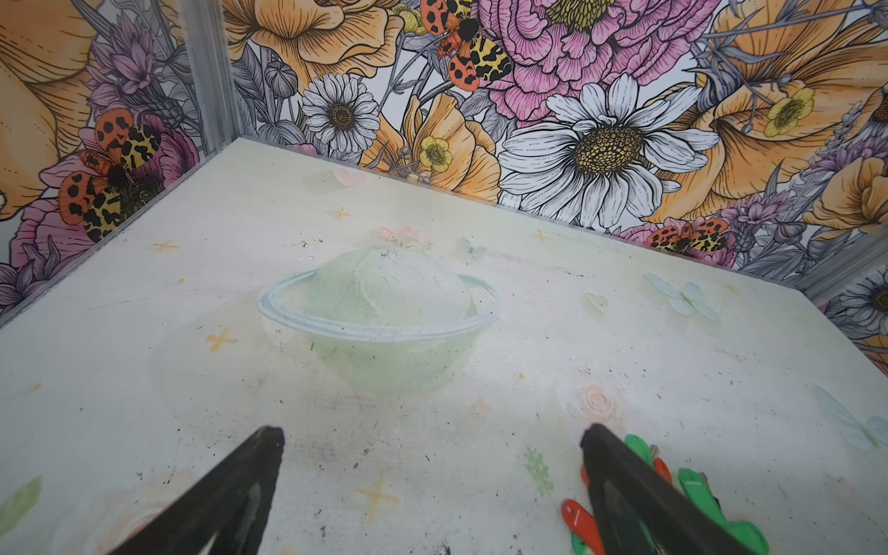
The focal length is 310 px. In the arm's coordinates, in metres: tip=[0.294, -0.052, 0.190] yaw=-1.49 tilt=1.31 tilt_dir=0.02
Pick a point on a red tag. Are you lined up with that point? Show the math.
Red tag: pixel (581, 521)
Going straight down, the gripper lands at: (365, 552)
Gap right in the picture ~ 0.167 m
Gap up in the picture ~ 0.022 m
Picture right, in the arm's axes = (cos(yaw), sin(yaw)) = (cos(-1.49), sin(-1.49)) = (0.081, -0.997)
Picture up, in the arm's axes = (-sin(yaw), cos(yaw)) = (0.997, 0.081)
Move = gap right * picture right + gap up * picture up = 0.167 * (0.081, -0.997) + 0.022 * (0.997, 0.081) = (0.035, -0.165) m
New position = tip + move = (0.294, -0.052) + (0.035, -0.165) = (0.329, -0.217) m
Length of the move = sqrt(0.035**2 + (-0.165)**2) = 0.169 m
Lined up (within 0.02 m)? 0.169 >= 0.02, so no
